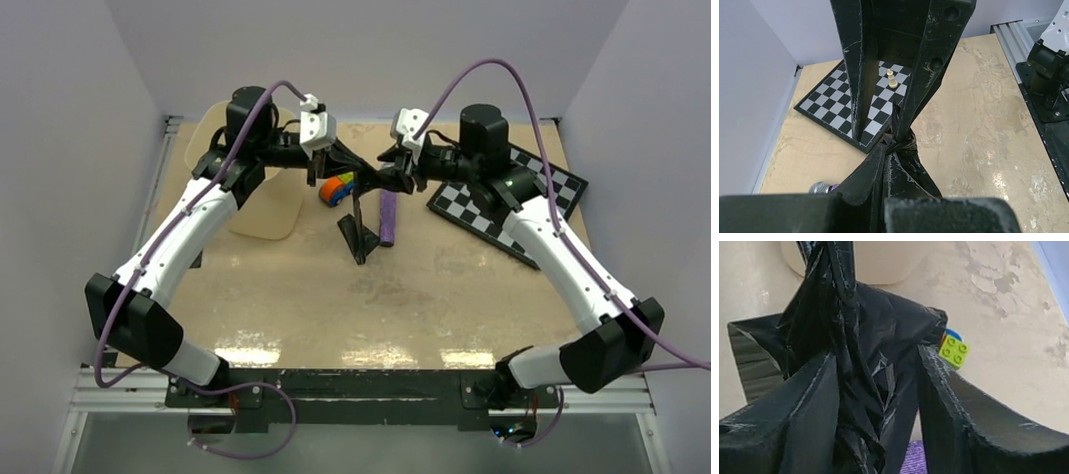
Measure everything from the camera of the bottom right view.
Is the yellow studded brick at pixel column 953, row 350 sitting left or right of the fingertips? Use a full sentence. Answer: Relative to the gripper, the yellow studded brick at pixel column 953, row 350 is on the right.
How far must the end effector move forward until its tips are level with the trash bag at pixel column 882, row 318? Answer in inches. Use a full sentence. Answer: Measured along the approach axis, the fingertips are short of the trash bag at pixel column 882, row 318 by 0.9in.
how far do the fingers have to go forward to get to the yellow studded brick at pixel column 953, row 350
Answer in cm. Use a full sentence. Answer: Along the gripper's pointing direction, the yellow studded brick at pixel column 953, row 350 lies ahead of the fingertips by 19.1cm.
